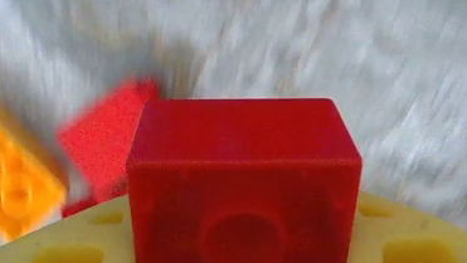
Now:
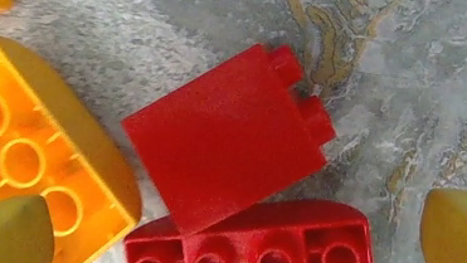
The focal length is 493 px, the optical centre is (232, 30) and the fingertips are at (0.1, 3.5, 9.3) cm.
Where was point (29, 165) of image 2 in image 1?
out of view
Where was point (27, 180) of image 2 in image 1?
out of view
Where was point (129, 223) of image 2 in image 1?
[62, 196]
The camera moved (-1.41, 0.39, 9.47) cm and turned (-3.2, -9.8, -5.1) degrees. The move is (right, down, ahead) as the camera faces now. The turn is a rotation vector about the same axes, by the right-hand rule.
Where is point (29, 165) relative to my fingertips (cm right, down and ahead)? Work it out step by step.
Match in image 1: out of view, so can't triangulate
Depth by eye: about 13.3 cm
Right of the camera = (x - centre x) * depth / focal length = (29 - 232) * 13.3 / 493 = -5.5 cm
Down from the camera = (y - centre y) * depth / focal length = (165 - 30) * 13.3 / 493 = 3.6 cm
Offset = (right, down, depth) - fingertips = (-5.5, 3.6, 13.3) - (0.1, 3.5, 9.3) = (-5.6, 0.1, 4.0) cm
Between the fingers? no
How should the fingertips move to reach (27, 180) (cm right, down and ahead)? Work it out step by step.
Match in image 1: out of view, so can't triangulate
Depth by eye: about 13.1 cm
Right of the camera = (x - centre x) * depth / focal length = (27 - 232) * 13.1 / 493 = -5.4 cm
Down from the camera = (y - centre y) * depth / focal length = (180 - 30) * 13.1 / 493 = 4.0 cm
Offset = (right, down, depth) - fingertips = (-5.4, 4.0, 13.1) - (0.1, 3.5, 9.3) = (-5.5, 0.5, 3.8) cm
Between the fingers? no
